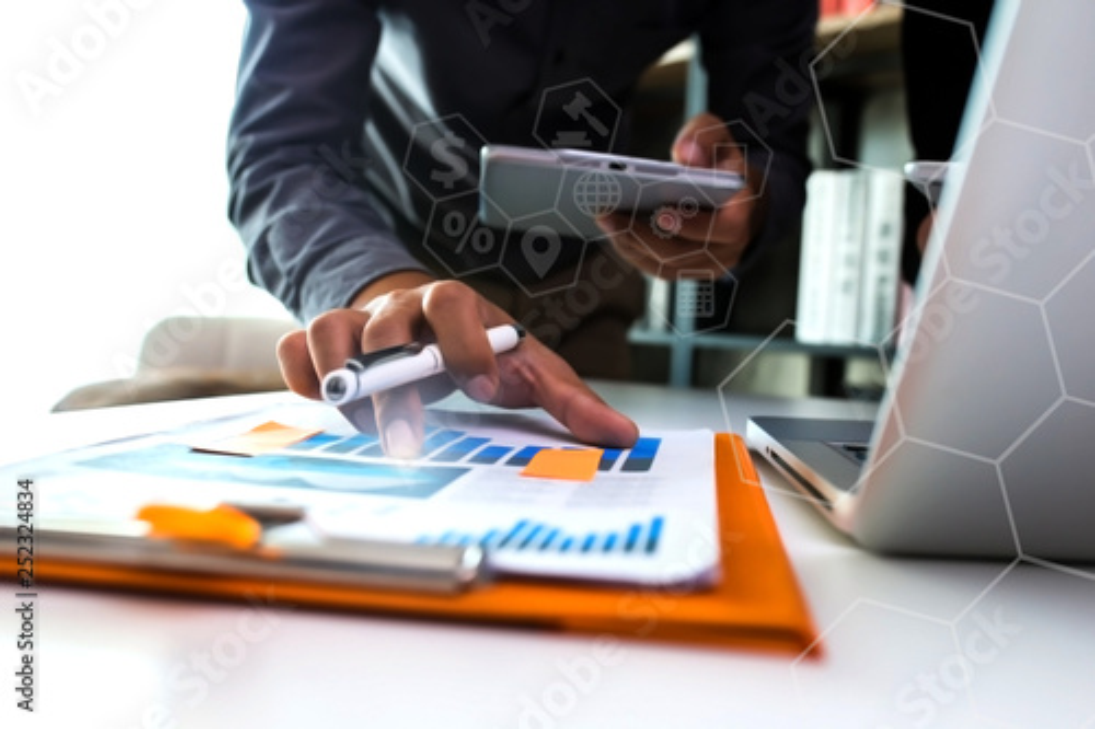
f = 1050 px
How far does the orange sticky note at [259, 441] lie from the point of view of this shot? 43.8 centimetres.
In terms of distance to the camera, which is greater: the orange clipboard at [561, 605] or the white stylus pen at [401, 366]? The white stylus pen.
does the spot at pixel [955, 548] sit further than 80 centimetres away from the lens No.
How do the document with bar chart at [439, 489] and the clipboard clip at [259, 548] compare, which is closer to the camera? The clipboard clip.
What depth does the camera see the spot at pixel [467, 587] at? 28.4 centimetres.
The white stylus pen at [401, 366] and the document with bar chart at [439, 489]: distance? 8.8 centimetres.
